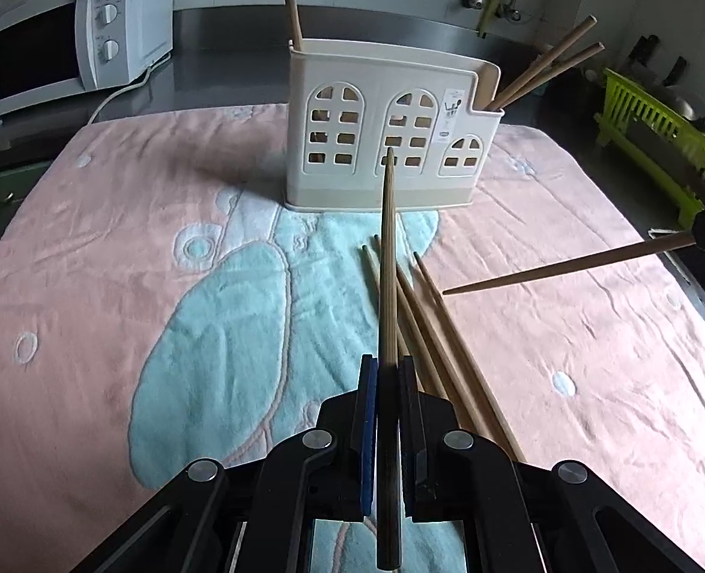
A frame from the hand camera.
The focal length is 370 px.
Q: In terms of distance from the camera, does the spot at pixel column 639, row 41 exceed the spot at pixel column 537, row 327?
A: yes
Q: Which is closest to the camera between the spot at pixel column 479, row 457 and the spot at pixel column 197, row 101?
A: Pretty sure it's the spot at pixel column 479, row 457.
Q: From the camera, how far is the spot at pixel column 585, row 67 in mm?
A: I'd say 812 mm.
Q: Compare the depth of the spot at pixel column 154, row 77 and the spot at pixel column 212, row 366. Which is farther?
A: The spot at pixel column 154, row 77 is the more distant one.
